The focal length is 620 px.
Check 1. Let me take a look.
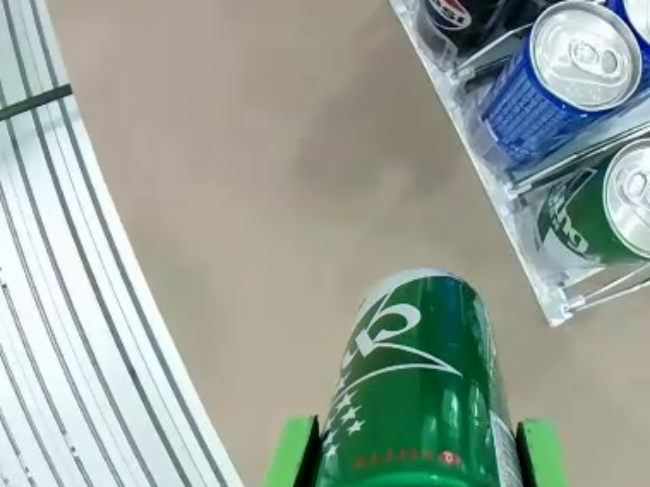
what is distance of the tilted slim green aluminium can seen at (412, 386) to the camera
~128 mm.
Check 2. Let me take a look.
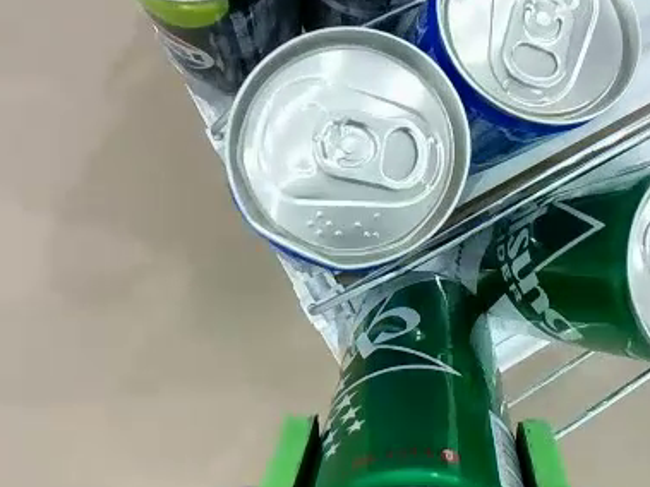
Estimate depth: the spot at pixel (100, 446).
~264 mm.
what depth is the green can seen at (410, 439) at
~108 mm.
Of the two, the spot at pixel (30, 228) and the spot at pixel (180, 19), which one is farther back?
The spot at pixel (30, 228).
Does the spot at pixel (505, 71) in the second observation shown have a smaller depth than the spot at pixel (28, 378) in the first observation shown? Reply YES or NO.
YES.
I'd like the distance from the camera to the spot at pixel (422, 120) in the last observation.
~127 mm.
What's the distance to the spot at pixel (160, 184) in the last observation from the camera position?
~268 mm.
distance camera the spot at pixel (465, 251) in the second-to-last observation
~374 mm.
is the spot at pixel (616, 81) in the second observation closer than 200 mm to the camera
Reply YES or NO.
YES.
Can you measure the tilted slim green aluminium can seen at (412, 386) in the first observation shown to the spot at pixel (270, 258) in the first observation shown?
~259 mm.
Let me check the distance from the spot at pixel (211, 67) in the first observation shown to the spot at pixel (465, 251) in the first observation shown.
~203 mm.
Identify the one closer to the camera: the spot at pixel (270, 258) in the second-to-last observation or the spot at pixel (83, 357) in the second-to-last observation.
The spot at pixel (270, 258) in the second-to-last observation.
